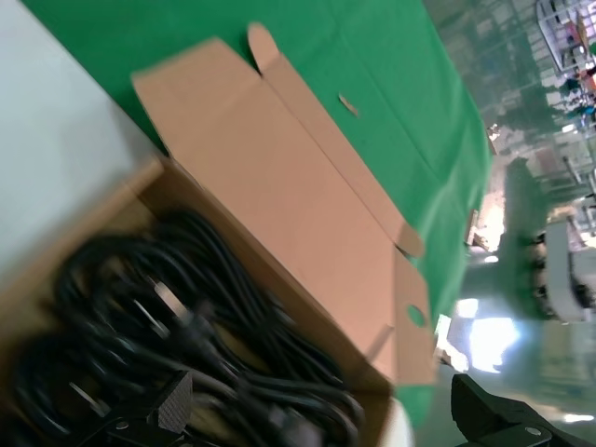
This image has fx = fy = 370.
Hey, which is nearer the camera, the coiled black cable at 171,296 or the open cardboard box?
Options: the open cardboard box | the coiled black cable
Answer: the coiled black cable
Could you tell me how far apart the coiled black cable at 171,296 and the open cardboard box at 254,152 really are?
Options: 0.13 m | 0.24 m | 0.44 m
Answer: 0.13 m
